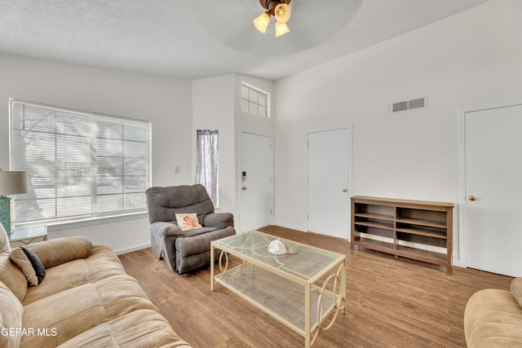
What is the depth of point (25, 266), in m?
1.464
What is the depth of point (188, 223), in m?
2.909
